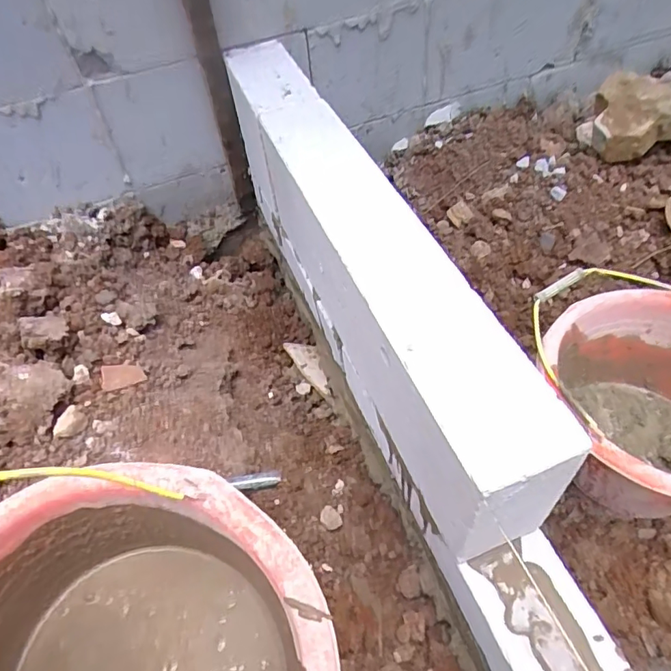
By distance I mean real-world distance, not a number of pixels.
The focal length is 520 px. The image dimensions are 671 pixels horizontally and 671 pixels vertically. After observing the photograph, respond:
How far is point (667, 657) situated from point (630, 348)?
0.378m

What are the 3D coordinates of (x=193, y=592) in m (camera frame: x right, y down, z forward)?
(-0.120, 0.216, 0.440)

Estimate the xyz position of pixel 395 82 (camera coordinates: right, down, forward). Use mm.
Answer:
(124, -524, 1085)

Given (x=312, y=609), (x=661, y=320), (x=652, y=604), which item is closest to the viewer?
(x=312, y=609)

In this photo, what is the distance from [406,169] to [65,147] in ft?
2.179

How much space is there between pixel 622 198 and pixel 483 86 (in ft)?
1.332

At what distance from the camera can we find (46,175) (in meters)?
0.914

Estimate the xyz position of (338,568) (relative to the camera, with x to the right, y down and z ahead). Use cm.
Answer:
(0.4, 29.9, 67.2)

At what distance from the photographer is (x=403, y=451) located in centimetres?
61.4

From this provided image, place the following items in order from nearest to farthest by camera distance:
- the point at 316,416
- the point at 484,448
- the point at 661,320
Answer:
the point at 484,448 < the point at 661,320 < the point at 316,416

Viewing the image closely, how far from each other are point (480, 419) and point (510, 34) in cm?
102.7

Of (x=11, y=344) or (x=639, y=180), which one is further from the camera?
(x=639, y=180)

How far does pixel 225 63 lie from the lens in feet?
2.854

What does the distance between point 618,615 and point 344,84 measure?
101.6cm

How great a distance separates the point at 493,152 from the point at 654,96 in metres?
0.311

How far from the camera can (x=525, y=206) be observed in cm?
100.9

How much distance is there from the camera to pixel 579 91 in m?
1.214

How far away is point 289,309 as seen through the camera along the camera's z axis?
0.979 meters

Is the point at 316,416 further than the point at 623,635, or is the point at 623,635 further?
the point at 316,416

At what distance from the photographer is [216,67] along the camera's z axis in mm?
881

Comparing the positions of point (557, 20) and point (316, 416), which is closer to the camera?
point (316, 416)

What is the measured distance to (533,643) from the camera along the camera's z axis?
1.621 ft

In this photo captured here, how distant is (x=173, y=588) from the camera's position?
1.461ft
